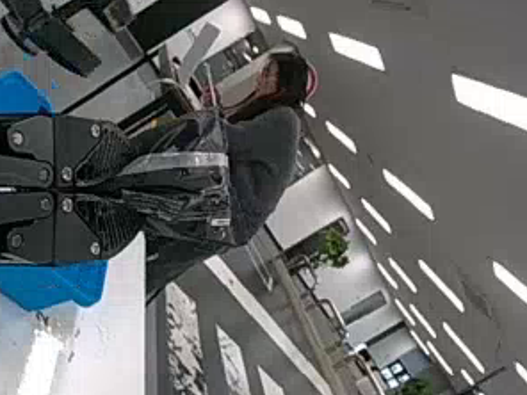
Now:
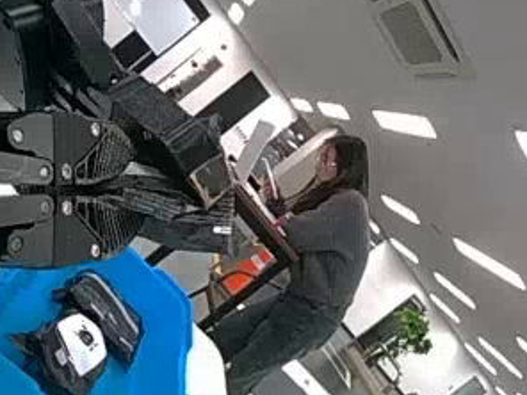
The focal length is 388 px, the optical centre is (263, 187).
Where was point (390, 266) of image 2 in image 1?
[324, 189]
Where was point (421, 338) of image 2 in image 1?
[339, 255]
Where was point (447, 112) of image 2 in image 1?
[398, 46]
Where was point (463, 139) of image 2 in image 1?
[407, 76]
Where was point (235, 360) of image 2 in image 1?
[161, 251]
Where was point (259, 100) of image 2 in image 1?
[217, 2]
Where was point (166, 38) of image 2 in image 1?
out of view
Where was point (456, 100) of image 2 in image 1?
[408, 35]
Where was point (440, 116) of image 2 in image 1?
[389, 49]
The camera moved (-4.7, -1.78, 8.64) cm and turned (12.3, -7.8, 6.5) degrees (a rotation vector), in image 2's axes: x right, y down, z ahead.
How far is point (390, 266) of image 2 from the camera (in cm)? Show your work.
In image 1: (324, 189)
Lens distortion: small
Corrected for the turn = (324, 189) rotated by (-12.3, 7.8, -6.5) degrees = (387, 265)
Shift in x = 387 − 390 = -3 px, too small to triangulate
Estimated depth ≈ 722.1 cm
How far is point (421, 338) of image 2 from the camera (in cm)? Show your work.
In image 1: (339, 255)
Lens distortion: small
Corrected for the turn = (339, 255) rotated by (-12.3, 7.8, -6.5) degrees = (416, 337)
Shift in x = 416 − 421 = -5 px, too small to triangulate
Estimated depth ≈ 703.1 cm
